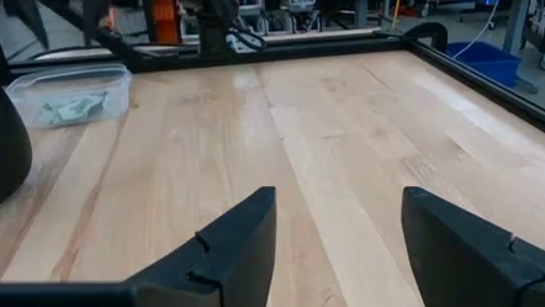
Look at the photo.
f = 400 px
distance camera pixel 483,8
413.3cm
Between pixel 534,25 and pixel 302,100, what's the distance?
332.9cm
What's the front-to-back distance from pixel 453,62 to pixel 534,25, relative to the camera?
237.0cm
Tell me the distance from the viewpoint to pixel 302,100.
55.5cm
What's nearer the camera in this picture, pixel 424,89 or pixel 75,142?
pixel 75,142
How far would I have to move to get from pixel 424,89 to pixel 262,220 in a straight line?
54.5cm
Depth reading at pixel 262,220?
8.4cm
